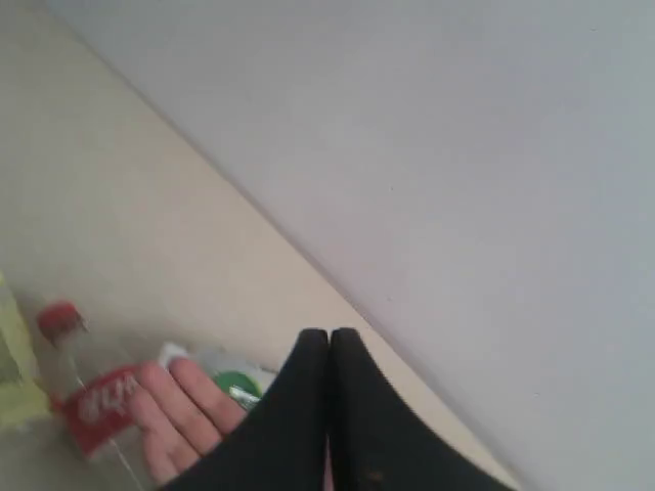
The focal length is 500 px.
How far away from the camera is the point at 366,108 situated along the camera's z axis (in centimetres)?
58.0

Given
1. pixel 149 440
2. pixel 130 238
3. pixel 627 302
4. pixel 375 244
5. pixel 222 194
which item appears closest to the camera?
pixel 149 440

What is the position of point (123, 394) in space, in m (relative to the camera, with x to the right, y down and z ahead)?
(-0.152, 0.127, 0.383)

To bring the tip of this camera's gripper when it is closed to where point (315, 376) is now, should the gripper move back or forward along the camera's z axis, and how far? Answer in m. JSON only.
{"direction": "back", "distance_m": 0.028}

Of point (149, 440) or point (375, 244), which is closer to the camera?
point (149, 440)

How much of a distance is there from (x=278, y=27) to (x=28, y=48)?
41.6 centimetres

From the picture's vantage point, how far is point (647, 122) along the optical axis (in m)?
0.439

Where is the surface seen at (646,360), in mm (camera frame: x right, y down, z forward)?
(319, 135, 507)

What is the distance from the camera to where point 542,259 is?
52.9cm

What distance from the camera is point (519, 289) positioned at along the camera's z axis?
55.5 cm

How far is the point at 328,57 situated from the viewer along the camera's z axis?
58.4 cm

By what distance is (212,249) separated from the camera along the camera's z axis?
63.5cm

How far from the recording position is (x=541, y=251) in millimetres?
525

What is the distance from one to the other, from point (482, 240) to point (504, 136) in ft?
0.388

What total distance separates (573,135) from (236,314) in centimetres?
39.5

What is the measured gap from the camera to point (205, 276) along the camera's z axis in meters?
0.595

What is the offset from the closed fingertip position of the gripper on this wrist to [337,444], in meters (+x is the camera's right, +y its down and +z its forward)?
(0.001, 0.008, -0.024)

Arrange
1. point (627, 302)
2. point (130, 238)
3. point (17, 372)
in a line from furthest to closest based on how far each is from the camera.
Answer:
point (130, 238) → point (627, 302) → point (17, 372)

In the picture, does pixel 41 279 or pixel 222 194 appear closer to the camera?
pixel 41 279

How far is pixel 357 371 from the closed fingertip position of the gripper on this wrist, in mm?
27

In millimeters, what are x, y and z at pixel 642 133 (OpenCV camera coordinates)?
(276, -80, 443)

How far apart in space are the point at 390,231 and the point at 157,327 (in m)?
0.289

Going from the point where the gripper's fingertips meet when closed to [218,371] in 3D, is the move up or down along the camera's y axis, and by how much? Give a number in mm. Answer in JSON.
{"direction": "down", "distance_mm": 93}

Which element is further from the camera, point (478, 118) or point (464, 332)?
point (464, 332)

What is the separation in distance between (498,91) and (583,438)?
0.399m

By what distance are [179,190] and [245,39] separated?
21.5 cm

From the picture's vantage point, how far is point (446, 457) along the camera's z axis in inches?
2.69
